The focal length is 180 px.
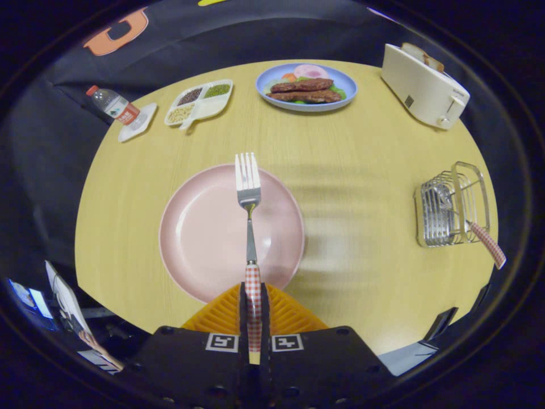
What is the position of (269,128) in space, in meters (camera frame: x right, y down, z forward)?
(-0.002, -0.148, 0.284)

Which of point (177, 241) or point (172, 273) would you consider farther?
point (177, 241)

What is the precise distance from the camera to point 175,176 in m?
0.283

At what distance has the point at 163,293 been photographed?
22.7 cm

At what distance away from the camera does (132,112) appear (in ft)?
0.961

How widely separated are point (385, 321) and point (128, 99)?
1.115 m

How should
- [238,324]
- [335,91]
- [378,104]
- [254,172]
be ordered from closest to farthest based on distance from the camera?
1. [238,324]
2. [254,172]
3. [335,91]
4. [378,104]

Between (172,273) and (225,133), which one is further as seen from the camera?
(225,133)

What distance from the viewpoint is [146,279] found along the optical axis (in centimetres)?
23.7

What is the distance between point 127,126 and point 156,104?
108 mm

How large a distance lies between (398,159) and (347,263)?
204mm

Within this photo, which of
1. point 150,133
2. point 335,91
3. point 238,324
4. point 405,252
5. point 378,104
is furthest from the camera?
point 150,133

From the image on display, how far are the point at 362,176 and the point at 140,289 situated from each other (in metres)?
0.433

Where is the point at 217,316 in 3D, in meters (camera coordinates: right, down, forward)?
(-0.031, 0.076, 0.086)

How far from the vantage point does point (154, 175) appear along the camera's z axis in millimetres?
292

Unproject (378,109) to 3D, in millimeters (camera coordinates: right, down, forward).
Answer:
(215, -215, 269)

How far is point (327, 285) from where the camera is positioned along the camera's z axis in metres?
0.206

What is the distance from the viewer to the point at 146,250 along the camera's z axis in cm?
25.2

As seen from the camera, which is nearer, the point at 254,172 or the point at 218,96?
the point at 254,172

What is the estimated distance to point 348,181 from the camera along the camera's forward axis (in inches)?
9.47

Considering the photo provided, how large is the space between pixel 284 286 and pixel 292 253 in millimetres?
46

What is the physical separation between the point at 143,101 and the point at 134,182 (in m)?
0.411

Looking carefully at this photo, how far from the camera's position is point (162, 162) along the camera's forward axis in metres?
0.297
